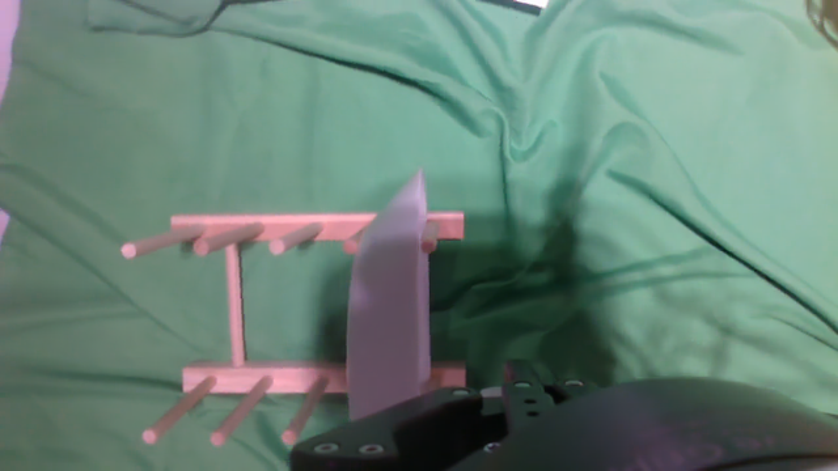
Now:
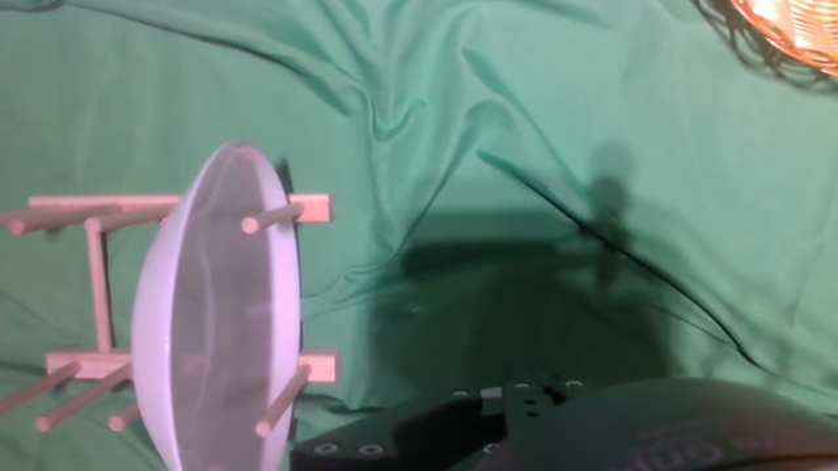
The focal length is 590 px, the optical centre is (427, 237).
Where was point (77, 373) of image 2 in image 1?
[213, 387]
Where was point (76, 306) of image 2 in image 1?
[211, 322]
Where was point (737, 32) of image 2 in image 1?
out of view
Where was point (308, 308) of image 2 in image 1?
[440, 322]
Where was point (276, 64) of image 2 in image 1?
[415, 88]
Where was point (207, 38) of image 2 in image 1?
[348, 63]
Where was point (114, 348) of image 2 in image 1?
[246, 362]
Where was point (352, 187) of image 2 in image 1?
[485, 205]
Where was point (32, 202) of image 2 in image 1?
[174, 220]
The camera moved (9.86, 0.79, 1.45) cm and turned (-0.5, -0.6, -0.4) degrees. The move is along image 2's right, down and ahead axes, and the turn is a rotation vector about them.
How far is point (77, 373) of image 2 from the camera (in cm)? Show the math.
Match in image 1: (213, 387)
Lens distortion: small
Corrected for the turn = (213, 387) rotated by (0.5, 0.6, 0.4) degrees = (219, 380)
Parallax in x = 219 − 77 = 142 px
Pixels from centre = 219 − 427 = -208 px
Depth = (focal length × move right − pixels from centre × move ahead) ÷ parallax = (590 × 9.86 − (-208) × 1.45) ÷ 142 = (5817.4 − (-301.6)) ÷ 142 = 6119 ÷ 142 = 43.1 cm
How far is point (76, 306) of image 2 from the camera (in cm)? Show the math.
Match in image 1: (211, 322)
Lens distortion: small
Corrected for the turn = (211, 322) rotated by (0.5, 0.6, 0.4) degrees = (218, 315)
Parallax in x = 218 − 76 = 142 px
Pixels from centre = 218 − 427 = -209 px
Depth = (focal length × move right − pixels from centre × move ahead) ÷ parallax = (590 × 9.86 − (-209) × 1.45) ÷ 142 = (5817.4 − (-303.05)) ÷ 142 = 6120.45 ÷ 142 = 43.1 cm
